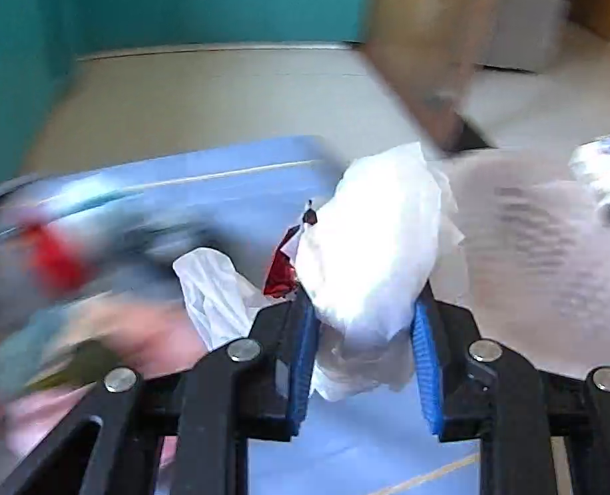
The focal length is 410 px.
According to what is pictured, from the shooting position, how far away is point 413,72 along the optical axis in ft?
4.29

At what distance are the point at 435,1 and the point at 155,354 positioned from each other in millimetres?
1311

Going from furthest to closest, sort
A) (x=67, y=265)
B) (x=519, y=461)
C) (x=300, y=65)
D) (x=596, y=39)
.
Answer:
(x=596, y=39) → (x=300, y=65) → (x=67, y=265) → (x=519, y=461)

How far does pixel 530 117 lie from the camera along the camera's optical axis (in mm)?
1496

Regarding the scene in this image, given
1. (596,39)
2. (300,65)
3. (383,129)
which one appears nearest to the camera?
(383,129)

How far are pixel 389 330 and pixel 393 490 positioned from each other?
159mm

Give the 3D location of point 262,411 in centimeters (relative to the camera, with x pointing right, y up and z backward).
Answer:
(-0.9, -3.3, -7.7)

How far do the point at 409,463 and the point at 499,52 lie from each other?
206.1cm

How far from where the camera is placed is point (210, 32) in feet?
5.03

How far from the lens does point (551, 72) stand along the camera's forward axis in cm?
195.3

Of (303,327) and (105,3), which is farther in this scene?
(105,3)

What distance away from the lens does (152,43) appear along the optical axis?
150.1 centimetres

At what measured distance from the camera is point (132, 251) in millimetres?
291

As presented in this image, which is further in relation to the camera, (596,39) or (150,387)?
(596,39)

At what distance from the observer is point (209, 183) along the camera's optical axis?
1.270ft

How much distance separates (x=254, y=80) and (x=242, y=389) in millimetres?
1522

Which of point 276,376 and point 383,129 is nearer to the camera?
point 276,376

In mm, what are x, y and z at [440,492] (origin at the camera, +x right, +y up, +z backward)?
(73, -153, -206)

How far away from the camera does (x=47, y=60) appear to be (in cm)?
105.4

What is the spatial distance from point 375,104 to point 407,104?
0.12m

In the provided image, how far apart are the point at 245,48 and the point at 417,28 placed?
2.571 feet

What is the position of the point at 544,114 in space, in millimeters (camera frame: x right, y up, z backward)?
(1071, 569, -1534)

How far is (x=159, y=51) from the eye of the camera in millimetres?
1542
